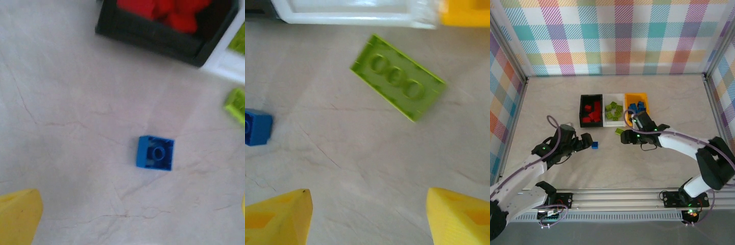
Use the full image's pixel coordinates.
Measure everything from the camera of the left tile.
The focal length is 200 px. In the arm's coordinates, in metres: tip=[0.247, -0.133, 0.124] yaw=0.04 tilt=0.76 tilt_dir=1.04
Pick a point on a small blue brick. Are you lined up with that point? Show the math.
Small blue brick: at (155, 152)
Where the gripper would land if it went straight down: (88, 178)
Error right in the image ≈ 0.059 m
Error up in the image ≈ 0.024 m
Image right, in the arm's axes = (cos(yaw), sin(yaw)) = (cos(0.04), sin(0.04)) = (0.999, 0.040)
Image up, in the arm's axes = (-sin(yaw), cos(yaw)) = (-0.040, 0.999)
Move = error right * image right + error up * image up = 0.059 * (0.999, 0.040) + 0.024 * (-0.040, 0.999) = (0.058, 0.026) m
New position = tip + move = (0.247, -0.133) + (0.058, 0.026) = (0.305, -0.107) m
Length of the move = sqrt(0.058^2 + 0.026^2) = 0.064 m
Lined up (within 0.02 m)? 0.064 >= 0.02, so no
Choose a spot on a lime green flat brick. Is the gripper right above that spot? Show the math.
Lime green flat brick: at (243, 109)
Where the gripper would land if it went straight down: (88, 178)
Error right in the image ≈ 0.199 m
Error up in the image ≈ 0.082 m
Image right, in the arm's axes = (cos(yaw), sin(yaw)) = (cos(0.04), sin(0.04)) = (0.999, 0.040)
Image up, in the arm's axes = (-sin(yaw), cos(yaw)) = (-0.040, 0.999)
Move = error right * image right + error up * image up = 0.199 * (0.999, 0.040) + 0.082 * (-0.040, 0.999) = (0.196, 0.090) m
New position = tip + move = (0.247, -0.133) + (0.196, 0.090) = (0.443, -0.043) m
Length of the move = sqrt(0.196^2 + 0.090^2) = 0.216 m
Lined up (within 0.02 m)? 0.216 >= 0.02, so no
